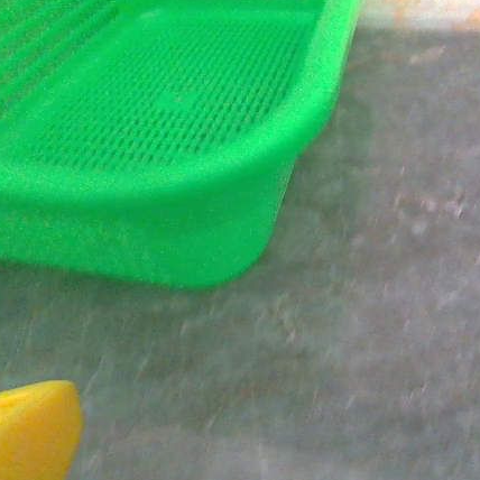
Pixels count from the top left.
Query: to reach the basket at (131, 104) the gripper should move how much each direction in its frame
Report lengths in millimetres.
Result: 118 left, then 15 up, then 252 forward
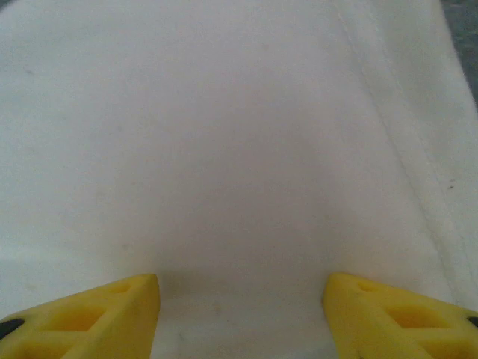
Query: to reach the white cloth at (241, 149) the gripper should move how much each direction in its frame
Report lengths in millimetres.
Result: 1 left, then 41 up, then 15 forward
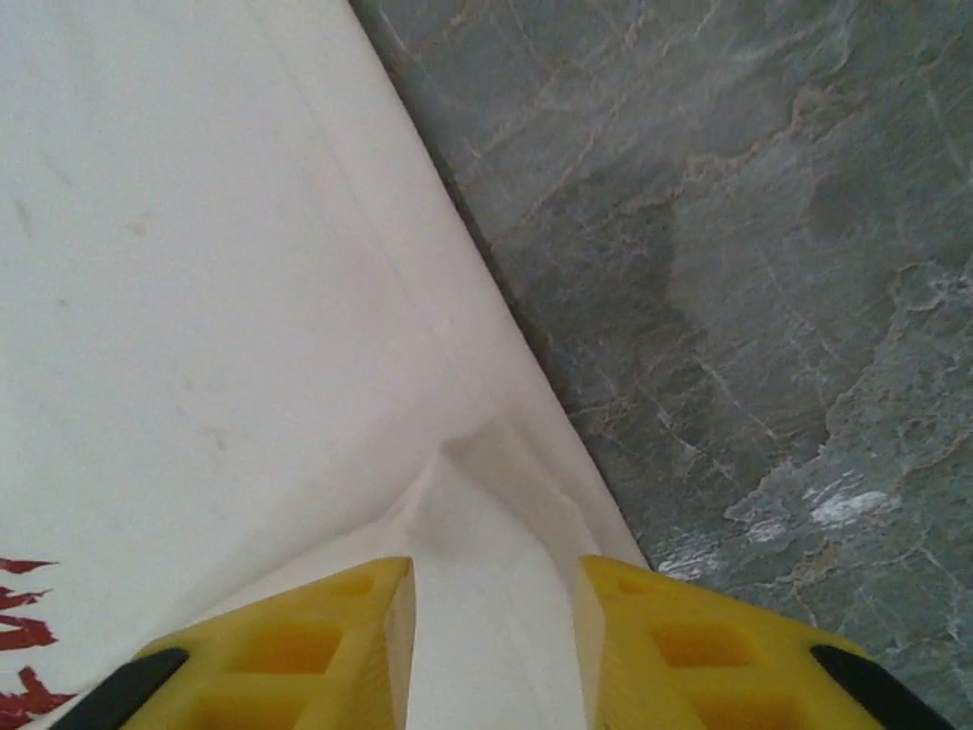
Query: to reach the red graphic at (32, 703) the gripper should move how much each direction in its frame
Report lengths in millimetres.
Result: 154 left, then 117 down, then 59 forward
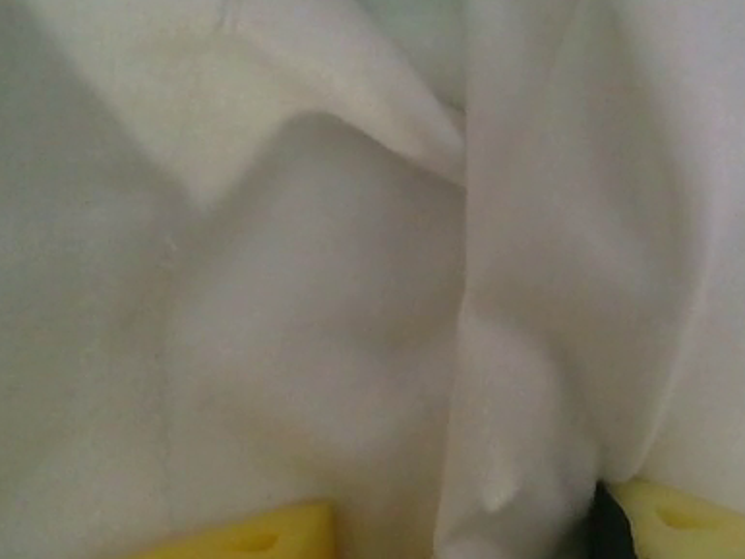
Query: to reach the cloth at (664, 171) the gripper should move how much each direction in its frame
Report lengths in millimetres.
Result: 27 right, then 36 up, then 27 forward
